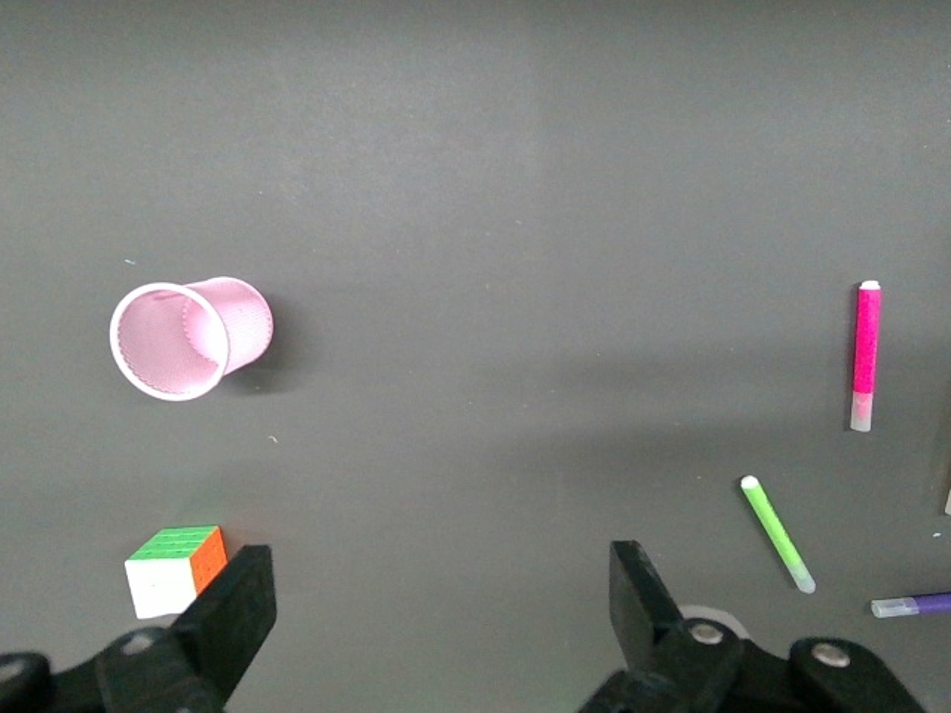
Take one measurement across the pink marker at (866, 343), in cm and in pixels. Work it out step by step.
Physical size ~ 13.3 cm
Endpoints: (862, 431), (870, 281)
Apparent size = sqrt((870 - 862)**2 + (431 - 281)**2) = 150 px
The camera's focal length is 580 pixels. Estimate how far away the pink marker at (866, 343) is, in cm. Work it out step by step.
Distance = focal length * physical size / apparent size = 580 * 13.3 / 150 = 51.4 cm
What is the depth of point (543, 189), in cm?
48.5
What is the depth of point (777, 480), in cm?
52.9
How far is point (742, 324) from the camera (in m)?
0.501
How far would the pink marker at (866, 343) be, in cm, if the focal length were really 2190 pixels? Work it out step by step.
Distance = focal length * physical size / apparent size = 2190 * 13.3 / 150 = 194.2 cm
